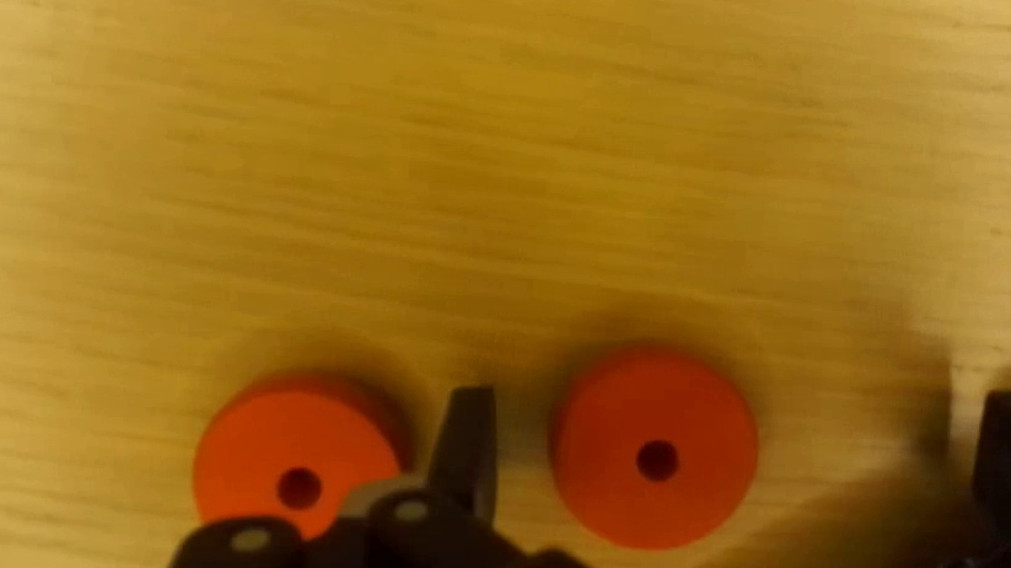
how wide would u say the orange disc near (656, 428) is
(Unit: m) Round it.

0.04 m

